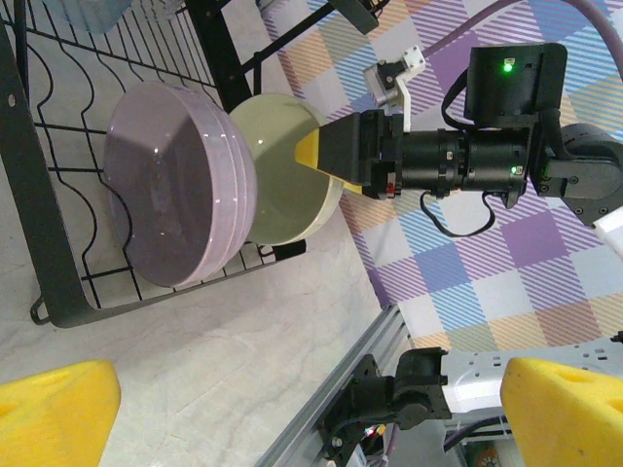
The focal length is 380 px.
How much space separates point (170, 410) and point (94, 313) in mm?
138

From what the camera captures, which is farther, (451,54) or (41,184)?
(451,54)

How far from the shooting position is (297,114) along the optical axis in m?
0.38

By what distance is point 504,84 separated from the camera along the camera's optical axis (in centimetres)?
30.0

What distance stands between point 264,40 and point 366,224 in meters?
0.43

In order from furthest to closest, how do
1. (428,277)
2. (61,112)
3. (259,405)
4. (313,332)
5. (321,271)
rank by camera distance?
(428,277) > (321,271) > (313,332) > (259,405) > (61,112)

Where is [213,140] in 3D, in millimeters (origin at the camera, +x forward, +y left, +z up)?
(246, 60, 61)

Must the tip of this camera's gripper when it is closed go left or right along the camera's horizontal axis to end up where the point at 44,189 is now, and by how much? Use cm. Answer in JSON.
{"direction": "left", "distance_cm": 16.7}

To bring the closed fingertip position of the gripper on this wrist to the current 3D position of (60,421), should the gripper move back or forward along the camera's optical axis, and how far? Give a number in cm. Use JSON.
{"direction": "back", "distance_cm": 1.9}

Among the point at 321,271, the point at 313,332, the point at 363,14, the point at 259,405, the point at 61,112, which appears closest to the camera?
the point at 61,112

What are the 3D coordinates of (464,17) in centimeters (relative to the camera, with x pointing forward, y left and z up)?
(69.0, -29.0, 39.6)

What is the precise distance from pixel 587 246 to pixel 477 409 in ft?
1.34

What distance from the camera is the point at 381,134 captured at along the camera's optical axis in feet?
1.06

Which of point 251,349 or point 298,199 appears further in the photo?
point 251,349

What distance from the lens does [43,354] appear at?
26.8 cm

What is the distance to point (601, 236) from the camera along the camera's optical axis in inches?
12.89

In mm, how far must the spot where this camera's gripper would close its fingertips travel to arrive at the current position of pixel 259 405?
363

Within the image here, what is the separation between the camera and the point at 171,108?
0.953ft

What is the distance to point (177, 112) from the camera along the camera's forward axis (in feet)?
0.97

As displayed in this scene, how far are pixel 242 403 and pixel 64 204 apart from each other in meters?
0.26

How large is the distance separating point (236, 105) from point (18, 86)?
0.32 m

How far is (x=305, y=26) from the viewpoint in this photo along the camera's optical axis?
0.43 metres

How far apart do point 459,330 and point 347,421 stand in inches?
15.68

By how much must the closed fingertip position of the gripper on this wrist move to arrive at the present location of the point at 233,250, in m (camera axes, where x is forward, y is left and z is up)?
(0.181, 0.053, 0.024)

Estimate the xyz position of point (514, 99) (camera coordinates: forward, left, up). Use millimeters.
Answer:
(303, -167, 108)

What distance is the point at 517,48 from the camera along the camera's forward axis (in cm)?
28.9

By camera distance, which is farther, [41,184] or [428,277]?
[428,277]
